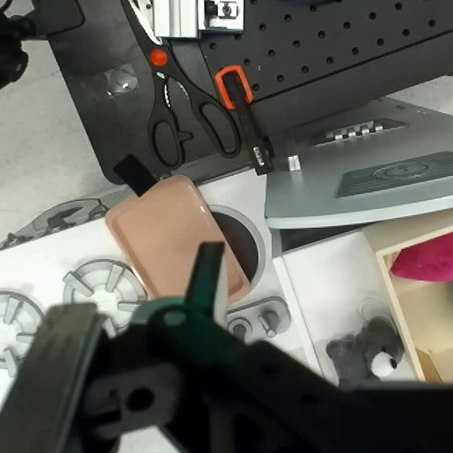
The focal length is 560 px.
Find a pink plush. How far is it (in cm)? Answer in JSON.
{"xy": [440, 260], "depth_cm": 40.9}
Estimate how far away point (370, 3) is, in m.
0.521
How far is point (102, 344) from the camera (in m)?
0.107
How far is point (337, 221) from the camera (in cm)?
41.8
